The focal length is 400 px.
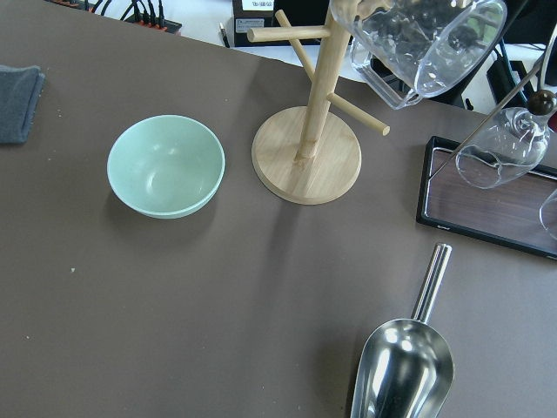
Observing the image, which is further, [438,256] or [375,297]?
[375,297]

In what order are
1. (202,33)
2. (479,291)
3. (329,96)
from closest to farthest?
1. (329,96)
2. (479,291)
3. (202,33)

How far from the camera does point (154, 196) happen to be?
50.0cm

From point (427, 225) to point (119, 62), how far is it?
0.497m

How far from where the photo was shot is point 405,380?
1.410 ft

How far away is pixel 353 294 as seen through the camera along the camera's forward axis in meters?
0.485

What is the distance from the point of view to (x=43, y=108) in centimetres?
55.2

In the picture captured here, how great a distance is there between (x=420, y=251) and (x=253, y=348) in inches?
9.51

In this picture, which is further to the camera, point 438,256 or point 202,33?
point 202,33

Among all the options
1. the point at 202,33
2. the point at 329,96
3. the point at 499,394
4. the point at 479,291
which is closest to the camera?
the point at 329,96

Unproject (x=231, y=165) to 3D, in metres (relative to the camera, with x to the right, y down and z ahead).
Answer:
(-0.064, -0.057, 0.541)

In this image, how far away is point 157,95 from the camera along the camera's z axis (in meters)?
0.577

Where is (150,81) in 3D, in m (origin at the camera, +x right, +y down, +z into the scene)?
(-0.188, -0.184, 0.585)

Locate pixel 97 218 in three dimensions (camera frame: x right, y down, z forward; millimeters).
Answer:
(-225, 13, 496)

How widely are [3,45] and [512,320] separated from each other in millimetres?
790

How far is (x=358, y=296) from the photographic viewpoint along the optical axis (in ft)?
1.589

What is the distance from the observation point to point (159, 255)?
484mm

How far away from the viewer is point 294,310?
0.471 meters

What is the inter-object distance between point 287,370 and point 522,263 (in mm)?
331

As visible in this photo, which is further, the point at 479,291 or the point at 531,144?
the point at 479,291

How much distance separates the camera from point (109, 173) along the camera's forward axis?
0.456m

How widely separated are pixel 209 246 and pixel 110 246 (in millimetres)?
118

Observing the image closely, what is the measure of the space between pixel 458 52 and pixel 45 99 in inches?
21.04
